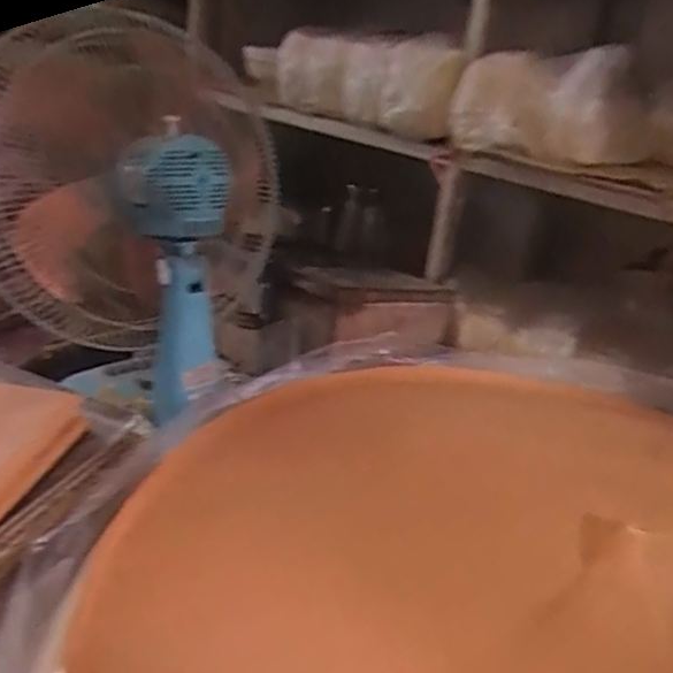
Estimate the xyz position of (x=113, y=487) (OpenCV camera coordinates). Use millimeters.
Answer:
(-219, 148, 638)

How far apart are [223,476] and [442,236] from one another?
0.608m

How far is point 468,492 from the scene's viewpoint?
66.2cm

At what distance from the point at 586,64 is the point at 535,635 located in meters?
0.684

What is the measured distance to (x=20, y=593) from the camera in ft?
1.801

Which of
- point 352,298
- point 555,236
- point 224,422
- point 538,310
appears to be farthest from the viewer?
point 555,236

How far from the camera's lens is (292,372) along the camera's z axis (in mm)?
850

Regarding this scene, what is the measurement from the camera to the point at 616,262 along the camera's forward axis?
1.099m

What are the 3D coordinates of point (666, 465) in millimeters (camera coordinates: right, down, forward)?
(383, 149, 754)

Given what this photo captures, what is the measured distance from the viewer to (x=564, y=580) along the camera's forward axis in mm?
605

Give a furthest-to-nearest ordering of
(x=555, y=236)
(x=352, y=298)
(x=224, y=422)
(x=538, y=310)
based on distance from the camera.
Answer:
(x=555, y=236) > (x=538, y=310) > (x=352, y=298) > (x=224, y=422)

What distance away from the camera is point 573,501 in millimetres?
678

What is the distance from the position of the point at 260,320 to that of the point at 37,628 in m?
0.550

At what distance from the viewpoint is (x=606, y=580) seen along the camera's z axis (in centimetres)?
61.0

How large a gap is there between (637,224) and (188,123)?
29.11 inches

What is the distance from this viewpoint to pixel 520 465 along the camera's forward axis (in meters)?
0.702

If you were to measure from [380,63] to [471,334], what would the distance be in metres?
0.459

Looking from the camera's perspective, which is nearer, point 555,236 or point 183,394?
point 183,394

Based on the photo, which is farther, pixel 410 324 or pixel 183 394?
pixel 410 324

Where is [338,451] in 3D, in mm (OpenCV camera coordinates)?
(2, 122, 691)

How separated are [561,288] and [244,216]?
1.817 feet

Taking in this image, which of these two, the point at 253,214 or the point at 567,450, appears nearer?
the point at 567,450

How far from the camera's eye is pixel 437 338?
1020 mm
